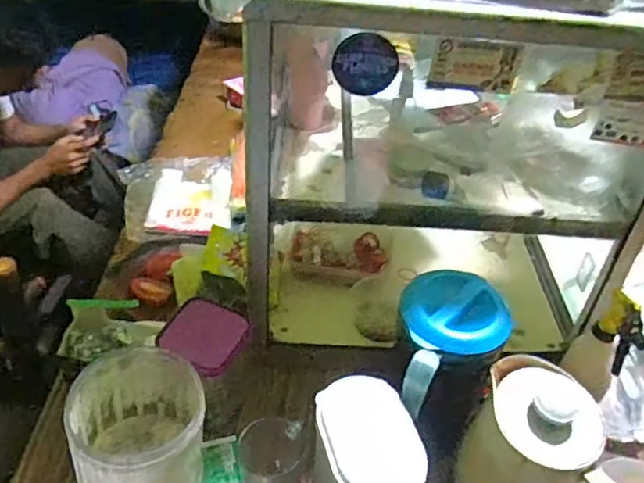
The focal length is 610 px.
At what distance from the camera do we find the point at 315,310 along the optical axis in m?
0.925

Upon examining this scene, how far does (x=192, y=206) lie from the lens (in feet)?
3.734

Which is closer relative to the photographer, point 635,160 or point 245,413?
point 635,160

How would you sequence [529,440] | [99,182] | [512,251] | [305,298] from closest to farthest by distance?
1. [529,440]
2. [305,298]
3. [512,251]
4. [99,182]

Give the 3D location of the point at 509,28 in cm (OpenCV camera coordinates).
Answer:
(18.0, -20.3, 56.9)

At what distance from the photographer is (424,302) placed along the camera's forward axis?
688 mm

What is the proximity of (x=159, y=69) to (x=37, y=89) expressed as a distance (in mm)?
428

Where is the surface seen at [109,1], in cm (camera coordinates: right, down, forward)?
(-68.6, -77.9, 195.9)

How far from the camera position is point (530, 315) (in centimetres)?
95.8

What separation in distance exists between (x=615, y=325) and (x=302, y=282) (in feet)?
1.444

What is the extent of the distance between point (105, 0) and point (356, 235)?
1.422 meters

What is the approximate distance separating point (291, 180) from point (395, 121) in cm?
38.0

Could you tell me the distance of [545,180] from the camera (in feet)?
2.463

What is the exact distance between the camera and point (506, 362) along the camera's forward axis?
0.697 meters

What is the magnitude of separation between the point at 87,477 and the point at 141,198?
56.5cm

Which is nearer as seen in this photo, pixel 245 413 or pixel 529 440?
pixel 529 440

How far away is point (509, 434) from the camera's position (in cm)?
63.6

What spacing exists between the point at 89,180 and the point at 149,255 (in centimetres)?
81.7

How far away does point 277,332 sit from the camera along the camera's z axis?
2.911ft

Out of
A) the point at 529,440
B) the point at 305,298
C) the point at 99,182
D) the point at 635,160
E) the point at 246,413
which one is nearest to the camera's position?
the point at 529,440

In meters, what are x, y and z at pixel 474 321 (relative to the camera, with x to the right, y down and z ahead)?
(0.170, 0.089, 0.679)

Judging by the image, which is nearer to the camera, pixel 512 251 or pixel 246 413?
pixel 246 413

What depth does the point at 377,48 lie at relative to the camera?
23.38 inches
